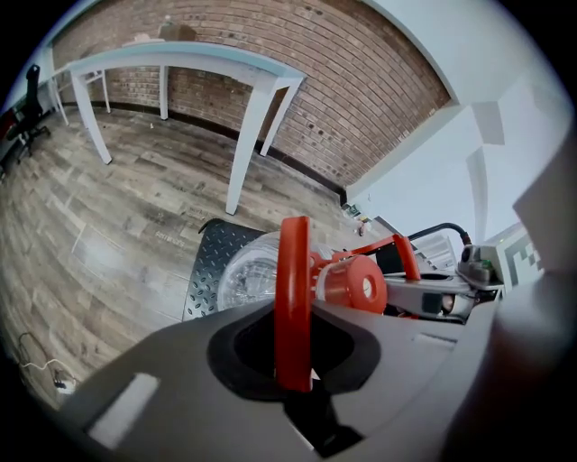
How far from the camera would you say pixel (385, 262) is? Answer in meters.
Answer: 0.576 m.
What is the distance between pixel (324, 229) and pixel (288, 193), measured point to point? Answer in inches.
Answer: 16.3 in.
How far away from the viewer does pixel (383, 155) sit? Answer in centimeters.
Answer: 95.7 cm.
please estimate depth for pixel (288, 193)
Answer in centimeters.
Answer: 108.1 cm.
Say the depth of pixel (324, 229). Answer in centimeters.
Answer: 109.5 cm.
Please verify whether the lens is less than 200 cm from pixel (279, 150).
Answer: Yes.
